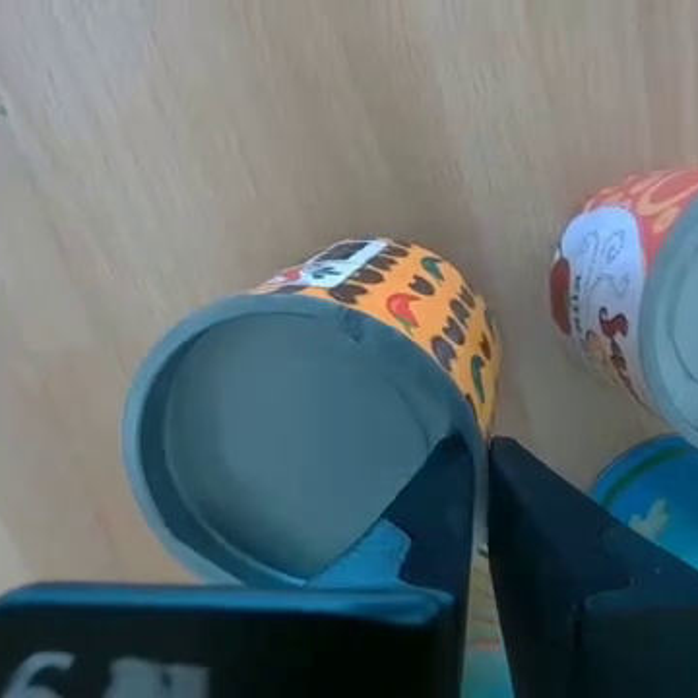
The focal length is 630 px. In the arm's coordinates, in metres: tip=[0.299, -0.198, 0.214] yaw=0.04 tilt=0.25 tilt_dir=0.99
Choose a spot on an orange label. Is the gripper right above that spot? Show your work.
Orange label: pixel (427, 311)
Where the gripper would land: (374, 332)
Gap right in the picture ≈ -0.006 m (measured parallel to the ground, though from here the point appears right of the landing spot)
Gap up in the picture ≈ 0.026 m
Picture right, in the arm's axes = (cos(yaw), sin(yaw)) = (cos(0.04), sin(0.04)) = (0.999, 0.040)
Picture up, in the arm's axes = (-sin(yaw), cos(yaw)) = (-0.040, 0.999)
Move = gap right * picture right + gap up * picture up = -0.006 * (0.999, 0.040) + 0.026 * (-0.040, 0.999) = (-0.007, 0.026) m
New position = tip + move = (0.299, -0.198) + (-0.007, 0.026) = (0.292, -0.172) m
Length of the move = sqrt((-0.007)^2 + 0.026^2) = 0.027 m
Lined up (within 0.02 m)? 0.027 >= 0.02, so no
